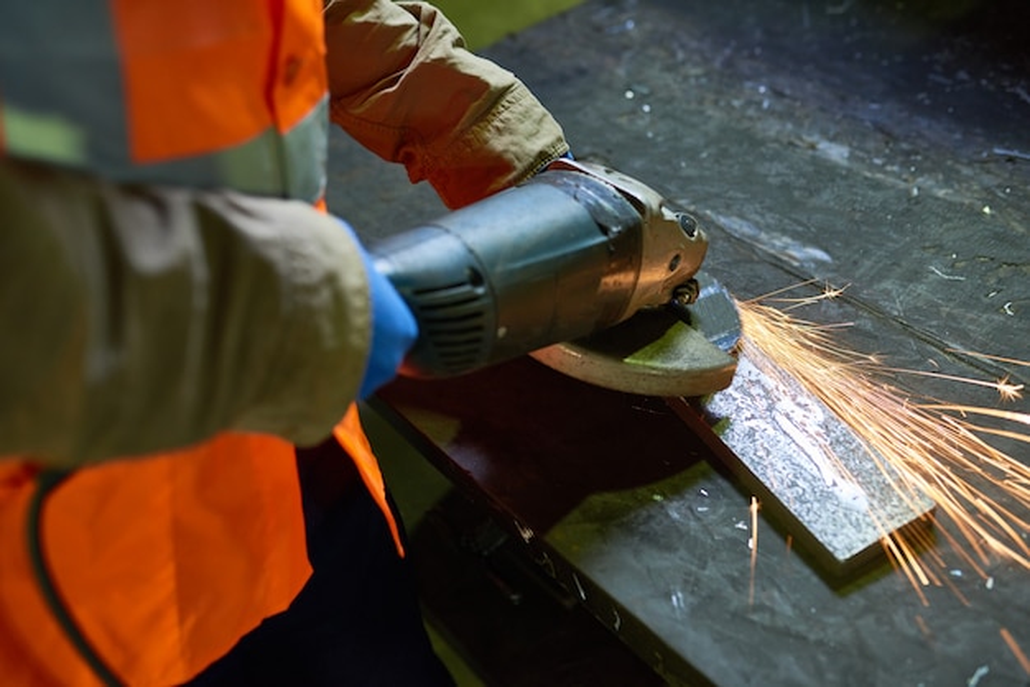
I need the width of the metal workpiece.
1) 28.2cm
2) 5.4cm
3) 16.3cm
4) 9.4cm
4) 9.4cm

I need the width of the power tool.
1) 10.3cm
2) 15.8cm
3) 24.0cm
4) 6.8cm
2) 15.8cm

